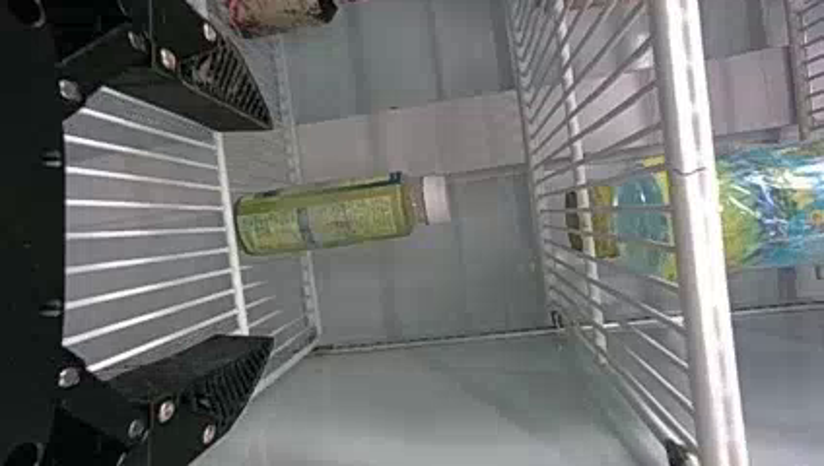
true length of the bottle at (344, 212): 7 inches.
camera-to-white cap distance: 13 inches.
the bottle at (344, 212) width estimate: 2 inches.
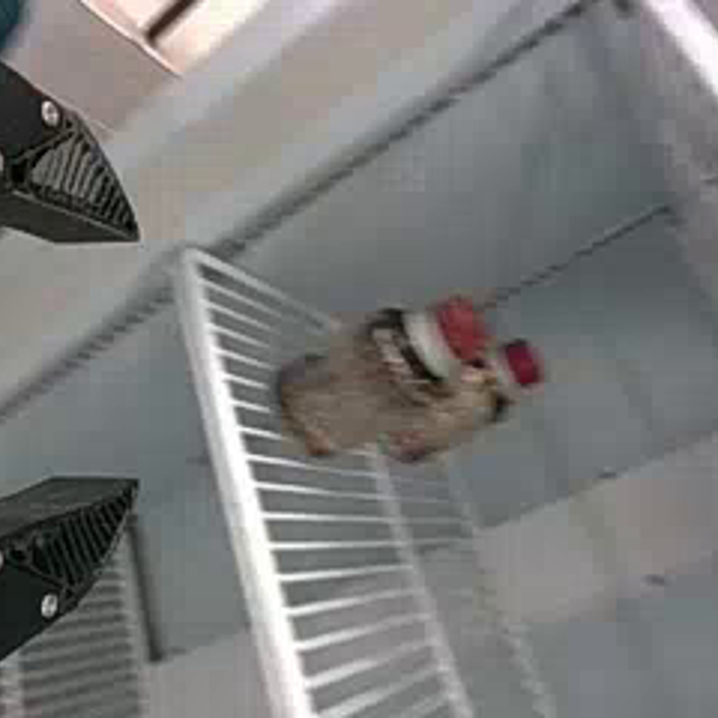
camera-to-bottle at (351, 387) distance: 15 inches.
